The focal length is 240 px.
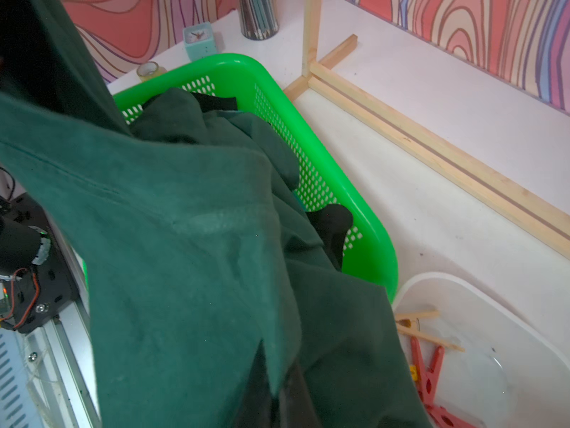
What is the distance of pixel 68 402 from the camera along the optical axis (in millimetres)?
259

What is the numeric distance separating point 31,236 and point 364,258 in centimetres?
42.2

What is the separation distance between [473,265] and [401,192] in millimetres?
121

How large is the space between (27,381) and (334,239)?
376mm

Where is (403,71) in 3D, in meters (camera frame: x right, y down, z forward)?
(0.221, -0.250, 0.455)

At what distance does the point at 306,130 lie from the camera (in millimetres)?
279

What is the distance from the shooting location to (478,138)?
0.387 meters

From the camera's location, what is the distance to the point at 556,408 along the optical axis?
0.214 meters

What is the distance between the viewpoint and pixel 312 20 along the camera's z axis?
0.349 metres

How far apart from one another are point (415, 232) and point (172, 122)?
32.2cm

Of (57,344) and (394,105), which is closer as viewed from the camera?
(57,344)

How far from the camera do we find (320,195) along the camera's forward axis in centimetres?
27.4

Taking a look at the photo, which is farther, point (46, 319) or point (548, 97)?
point (548, 97)

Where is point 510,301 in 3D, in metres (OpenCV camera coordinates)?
(0.267, 0.097, 0.292)

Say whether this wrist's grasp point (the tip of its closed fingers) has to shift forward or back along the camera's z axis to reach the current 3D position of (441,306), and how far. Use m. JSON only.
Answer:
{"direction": "forward", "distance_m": 0.178}

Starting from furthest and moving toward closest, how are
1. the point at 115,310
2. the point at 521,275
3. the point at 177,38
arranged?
the point at 177,38 → the point at 521,275 → the point at 115,310

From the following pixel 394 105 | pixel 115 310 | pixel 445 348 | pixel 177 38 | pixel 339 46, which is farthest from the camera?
pixel 177 38

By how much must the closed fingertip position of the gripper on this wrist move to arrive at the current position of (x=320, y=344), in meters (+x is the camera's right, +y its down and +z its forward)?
(0.017, 0.017, 0.039)

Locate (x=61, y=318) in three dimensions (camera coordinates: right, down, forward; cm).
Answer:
(-28.4, 12.4, 29.6)

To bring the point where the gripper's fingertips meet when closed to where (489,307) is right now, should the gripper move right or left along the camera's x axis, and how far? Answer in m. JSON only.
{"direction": "right", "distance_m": 0.193}

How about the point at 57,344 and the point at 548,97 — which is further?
the point at 548,97

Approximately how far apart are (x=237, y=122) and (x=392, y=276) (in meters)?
0.223

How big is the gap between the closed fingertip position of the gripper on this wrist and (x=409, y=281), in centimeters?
19.1

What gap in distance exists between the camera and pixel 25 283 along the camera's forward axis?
0.303 m

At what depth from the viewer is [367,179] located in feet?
1.190

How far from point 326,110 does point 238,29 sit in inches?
11.59

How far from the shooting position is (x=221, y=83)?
362mm
